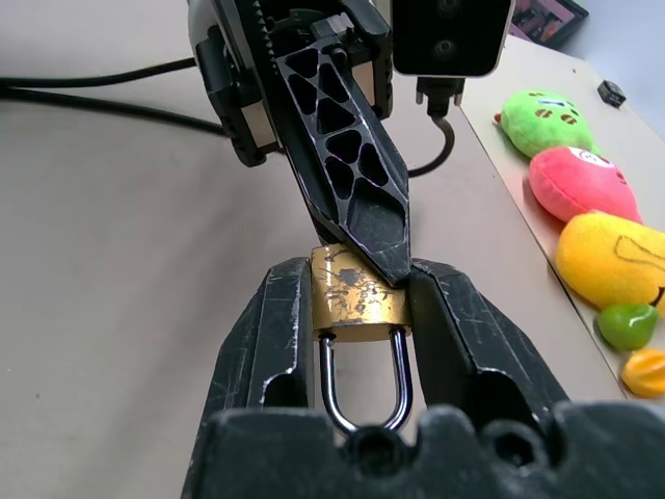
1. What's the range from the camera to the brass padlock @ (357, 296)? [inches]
roughly 3.7 inches
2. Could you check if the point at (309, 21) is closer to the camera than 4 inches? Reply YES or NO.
NO
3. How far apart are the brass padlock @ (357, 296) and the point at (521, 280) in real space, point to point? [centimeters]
roughly 22.6 centimeters
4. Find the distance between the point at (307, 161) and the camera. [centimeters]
roughly 11.5 centimeters
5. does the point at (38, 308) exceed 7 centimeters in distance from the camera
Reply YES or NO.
YES
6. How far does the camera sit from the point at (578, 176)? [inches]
roughly 12.4 inches
